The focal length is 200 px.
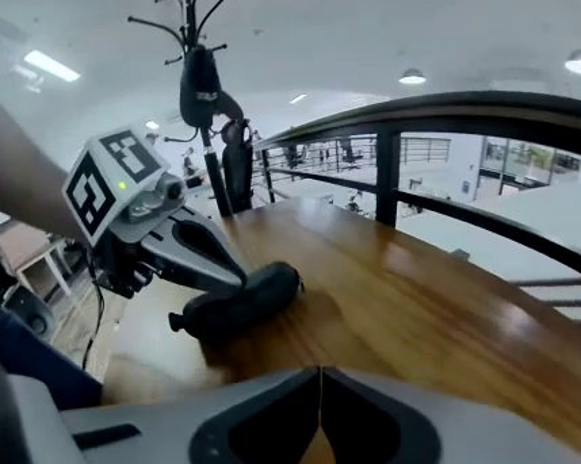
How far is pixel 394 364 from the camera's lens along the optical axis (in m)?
0.157

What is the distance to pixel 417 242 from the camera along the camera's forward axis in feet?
1.176

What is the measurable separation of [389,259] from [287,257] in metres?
0.191

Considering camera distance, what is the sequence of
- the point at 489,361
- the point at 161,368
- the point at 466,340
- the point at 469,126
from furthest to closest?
the point at 469,126 → the point at 161,368 → the point at 466,340 → the point at 489,361

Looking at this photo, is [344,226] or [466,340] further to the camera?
[344,226]

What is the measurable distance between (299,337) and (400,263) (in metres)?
0.211

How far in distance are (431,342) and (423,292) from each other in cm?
8.5

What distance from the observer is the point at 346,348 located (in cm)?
18.9

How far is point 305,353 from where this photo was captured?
0.635 feet

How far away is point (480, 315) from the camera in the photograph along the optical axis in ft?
0.569

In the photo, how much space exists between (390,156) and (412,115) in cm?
12.5

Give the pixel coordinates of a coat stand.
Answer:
[199,76]

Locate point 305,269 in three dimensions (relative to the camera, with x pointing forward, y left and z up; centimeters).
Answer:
(34.7, -2.5, -6.5)

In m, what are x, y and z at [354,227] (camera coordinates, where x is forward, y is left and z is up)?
(0.477, -0.152, 0.012)

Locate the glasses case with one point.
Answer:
(244, 303)

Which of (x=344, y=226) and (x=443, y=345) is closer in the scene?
(x=443, y=345)

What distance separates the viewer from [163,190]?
0.184 m

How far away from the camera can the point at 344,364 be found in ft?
0.562

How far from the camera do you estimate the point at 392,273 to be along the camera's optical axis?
0.288 metres
